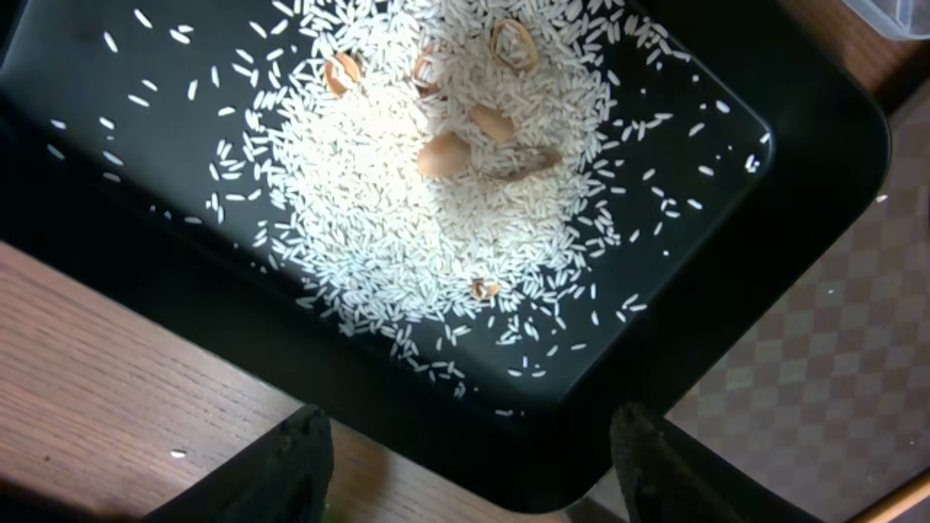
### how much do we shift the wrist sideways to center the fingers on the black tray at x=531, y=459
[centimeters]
Right by 3 cm

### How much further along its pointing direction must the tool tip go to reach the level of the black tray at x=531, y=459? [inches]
3 in

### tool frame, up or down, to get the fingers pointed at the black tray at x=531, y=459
Down

